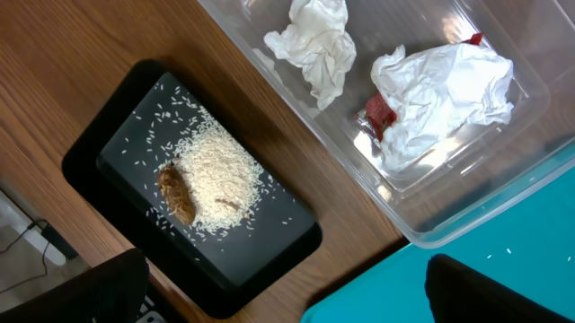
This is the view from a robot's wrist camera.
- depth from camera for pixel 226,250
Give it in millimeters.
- 374 mm
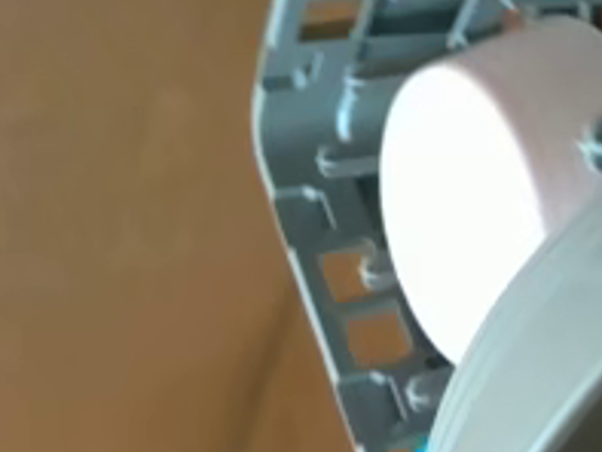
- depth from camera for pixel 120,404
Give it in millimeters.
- 913 mm
